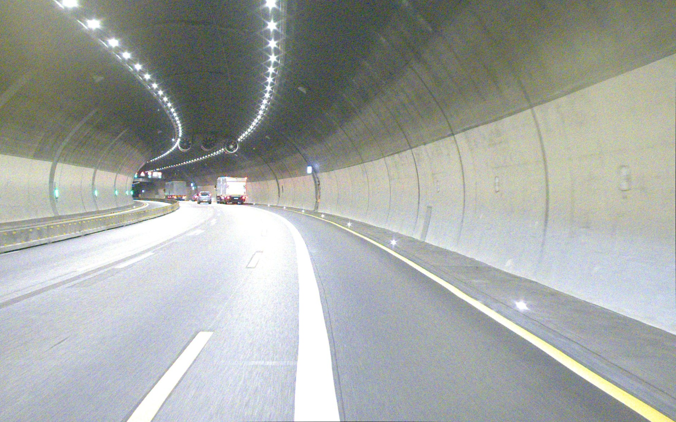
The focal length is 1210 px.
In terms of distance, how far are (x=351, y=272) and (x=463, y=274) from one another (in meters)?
2.35

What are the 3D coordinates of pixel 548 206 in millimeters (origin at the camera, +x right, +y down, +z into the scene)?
(3808, 7, 21638)

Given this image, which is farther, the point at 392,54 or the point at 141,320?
the point at 392,54

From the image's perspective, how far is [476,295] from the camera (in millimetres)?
18816

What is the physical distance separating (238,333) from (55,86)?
3966 centimetres

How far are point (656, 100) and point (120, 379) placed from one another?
7.42 meters

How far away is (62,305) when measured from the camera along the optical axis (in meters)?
16.3

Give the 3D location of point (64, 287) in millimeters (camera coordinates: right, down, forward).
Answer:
(-4314, 1279, 19203)

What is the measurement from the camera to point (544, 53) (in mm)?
18658

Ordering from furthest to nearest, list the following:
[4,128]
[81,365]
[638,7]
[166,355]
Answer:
[4,128], [638,7], [166,355], [81,365]

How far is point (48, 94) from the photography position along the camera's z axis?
50904 mm

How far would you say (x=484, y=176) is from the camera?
95.1 ft

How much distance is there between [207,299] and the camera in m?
17.4

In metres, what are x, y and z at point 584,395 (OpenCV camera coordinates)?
(1.97, 1.48, 9.53)

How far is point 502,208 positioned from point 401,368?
16027mm

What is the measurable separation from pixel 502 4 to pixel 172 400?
11.7m

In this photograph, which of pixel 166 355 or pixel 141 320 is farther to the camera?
pixel 141 320

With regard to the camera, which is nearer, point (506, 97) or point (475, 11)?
point (475, 11)

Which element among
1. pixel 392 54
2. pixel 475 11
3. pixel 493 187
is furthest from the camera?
pixel 392 54

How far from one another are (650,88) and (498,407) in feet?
21.8

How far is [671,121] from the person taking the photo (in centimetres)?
1371

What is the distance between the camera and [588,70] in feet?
54.9

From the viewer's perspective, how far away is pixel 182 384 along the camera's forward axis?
9.64m
